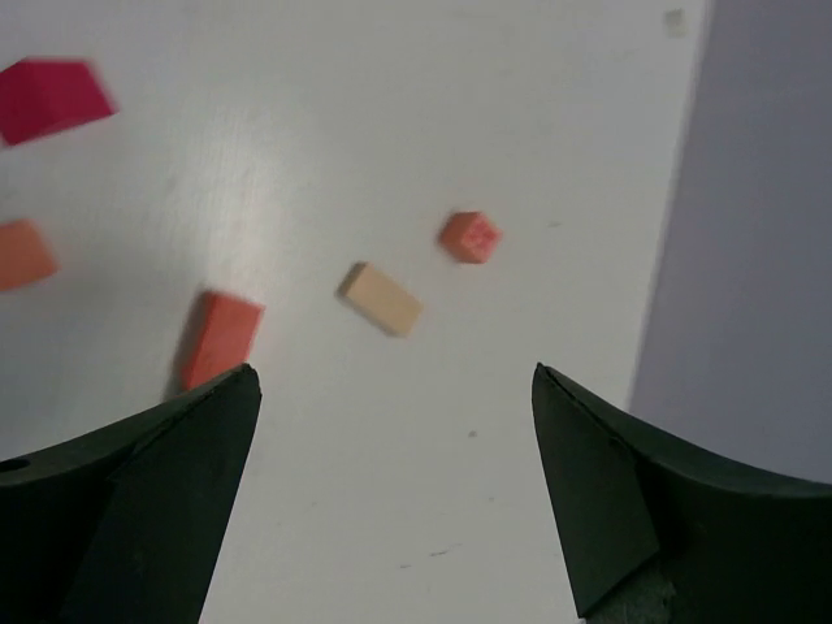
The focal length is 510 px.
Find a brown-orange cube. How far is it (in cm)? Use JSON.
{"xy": [469, 237], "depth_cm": 39.3}
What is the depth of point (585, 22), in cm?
46.2
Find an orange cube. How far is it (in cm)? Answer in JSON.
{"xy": [27, 260], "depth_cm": 25.4}
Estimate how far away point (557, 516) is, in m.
0.123
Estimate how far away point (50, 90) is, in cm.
25.2
